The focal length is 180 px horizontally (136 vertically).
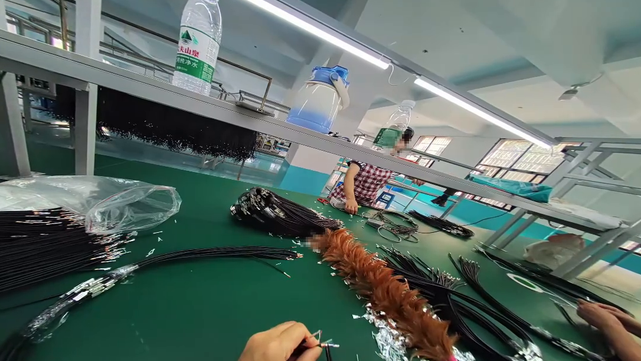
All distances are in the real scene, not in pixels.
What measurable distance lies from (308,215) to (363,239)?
0.295 metres

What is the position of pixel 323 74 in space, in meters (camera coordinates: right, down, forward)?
(0.004, -0.311, 0.439)

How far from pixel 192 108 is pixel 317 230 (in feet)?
1.992

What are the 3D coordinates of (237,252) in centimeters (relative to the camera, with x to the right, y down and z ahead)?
(-21.5, 24.6, 44.2)

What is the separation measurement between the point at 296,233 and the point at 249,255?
0.229m

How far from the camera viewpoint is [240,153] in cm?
187.5

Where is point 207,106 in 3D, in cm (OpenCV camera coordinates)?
(-21.1, -18.2, 34.1)

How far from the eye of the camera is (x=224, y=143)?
1693 millimetres

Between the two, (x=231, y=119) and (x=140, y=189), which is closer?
(x=231, y=119)

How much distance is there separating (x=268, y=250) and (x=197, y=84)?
540 millimetres

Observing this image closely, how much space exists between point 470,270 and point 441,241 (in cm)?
40.4

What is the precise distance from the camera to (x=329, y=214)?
1046 millimetres

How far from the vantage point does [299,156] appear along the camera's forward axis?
2.079 m

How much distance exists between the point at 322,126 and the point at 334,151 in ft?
0.330

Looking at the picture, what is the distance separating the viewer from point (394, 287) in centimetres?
46.3

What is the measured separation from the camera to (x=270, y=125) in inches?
15.04

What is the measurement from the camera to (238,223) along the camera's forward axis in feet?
2.025

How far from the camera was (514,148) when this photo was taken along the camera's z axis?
8.788 meters

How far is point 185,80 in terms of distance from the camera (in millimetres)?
347
